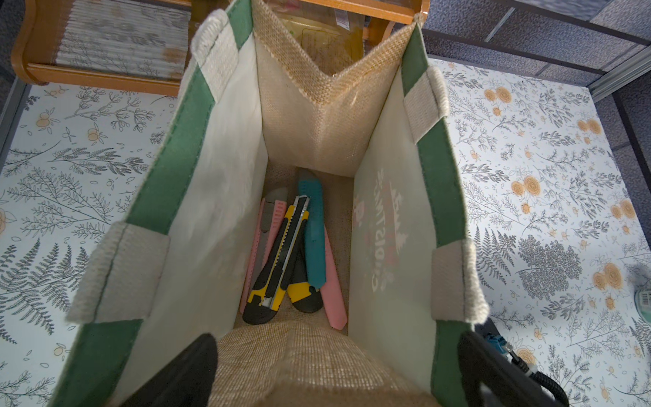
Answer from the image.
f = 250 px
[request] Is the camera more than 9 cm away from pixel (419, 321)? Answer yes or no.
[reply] yes
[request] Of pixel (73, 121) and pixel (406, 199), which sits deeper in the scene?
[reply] pixel (73, 121)
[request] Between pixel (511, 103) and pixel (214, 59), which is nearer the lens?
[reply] pixel (214, 59)
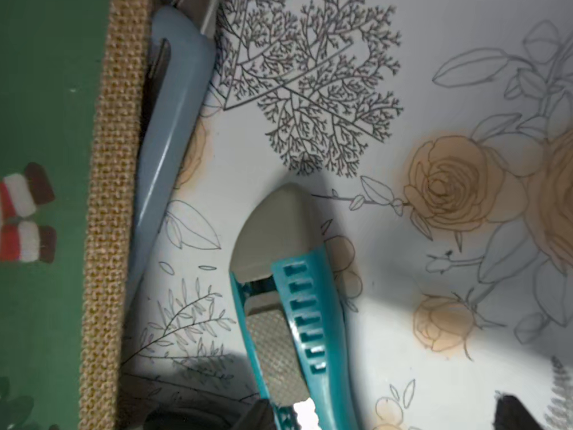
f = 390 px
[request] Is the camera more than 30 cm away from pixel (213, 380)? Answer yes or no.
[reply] no
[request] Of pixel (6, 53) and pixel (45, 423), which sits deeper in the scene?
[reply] pixel (45, 423)
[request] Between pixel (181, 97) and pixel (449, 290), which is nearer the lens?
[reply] pixel (449, 290)
